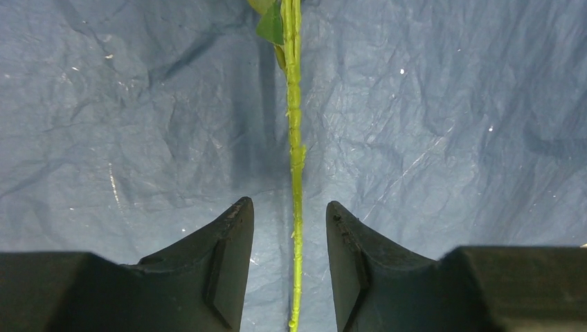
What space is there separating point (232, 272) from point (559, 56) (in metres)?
0.208

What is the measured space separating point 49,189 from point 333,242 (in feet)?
0.440

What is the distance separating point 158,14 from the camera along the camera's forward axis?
0.119 m

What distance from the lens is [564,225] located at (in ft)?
0.738

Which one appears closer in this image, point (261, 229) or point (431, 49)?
point (431, 49)

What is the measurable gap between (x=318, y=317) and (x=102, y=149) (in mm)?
176

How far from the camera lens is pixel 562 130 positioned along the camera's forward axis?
0.189m

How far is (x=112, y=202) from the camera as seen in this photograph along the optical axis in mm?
148

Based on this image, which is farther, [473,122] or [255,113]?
[473,122]

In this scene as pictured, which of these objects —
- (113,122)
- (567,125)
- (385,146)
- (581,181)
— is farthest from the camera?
(581,181)

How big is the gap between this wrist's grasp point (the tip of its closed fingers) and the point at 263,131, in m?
0.038

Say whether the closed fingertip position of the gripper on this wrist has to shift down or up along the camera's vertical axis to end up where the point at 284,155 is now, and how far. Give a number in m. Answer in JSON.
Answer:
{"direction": "up", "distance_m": 0.024}

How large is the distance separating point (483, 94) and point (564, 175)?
0.329ft

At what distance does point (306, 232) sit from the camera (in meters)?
0.181

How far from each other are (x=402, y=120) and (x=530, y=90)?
8.1 cm

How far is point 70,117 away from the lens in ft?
0.421

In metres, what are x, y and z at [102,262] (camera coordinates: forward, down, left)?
(0.036, 0.012, 0.023)

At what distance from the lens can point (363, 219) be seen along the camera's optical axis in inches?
7.33

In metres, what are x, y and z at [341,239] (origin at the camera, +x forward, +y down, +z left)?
(0.093, 0.022, -0.015)

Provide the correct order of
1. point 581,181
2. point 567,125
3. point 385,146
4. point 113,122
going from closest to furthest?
point 113,122, point 385,146, point 567,125, point 581,181

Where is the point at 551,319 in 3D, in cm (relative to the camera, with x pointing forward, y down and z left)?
(3.0, 1.5, -2.6)

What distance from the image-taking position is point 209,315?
0.071 meters

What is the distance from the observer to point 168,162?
0.480ft

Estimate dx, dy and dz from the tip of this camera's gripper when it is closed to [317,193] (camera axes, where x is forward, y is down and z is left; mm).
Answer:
(22, -3, -16)

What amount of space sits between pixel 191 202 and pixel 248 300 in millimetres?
81

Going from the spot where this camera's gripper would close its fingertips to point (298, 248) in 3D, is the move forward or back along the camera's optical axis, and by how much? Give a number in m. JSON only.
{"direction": "forward", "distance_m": 0.034}
